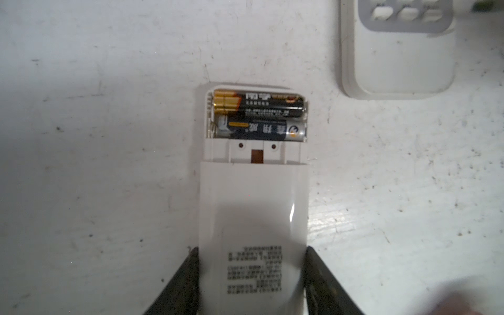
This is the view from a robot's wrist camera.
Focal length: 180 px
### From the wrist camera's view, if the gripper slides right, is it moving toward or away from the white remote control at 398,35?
toward

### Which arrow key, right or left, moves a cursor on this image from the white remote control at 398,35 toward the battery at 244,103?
left

